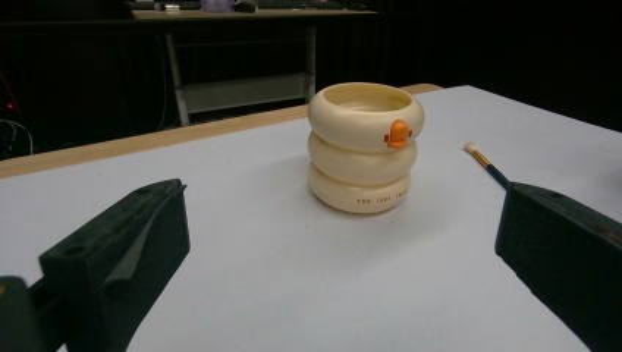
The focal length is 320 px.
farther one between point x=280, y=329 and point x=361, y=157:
point x=361, y=157
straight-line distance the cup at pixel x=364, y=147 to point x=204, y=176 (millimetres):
187
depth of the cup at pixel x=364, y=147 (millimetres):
255
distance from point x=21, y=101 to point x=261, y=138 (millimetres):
1542
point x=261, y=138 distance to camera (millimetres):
433
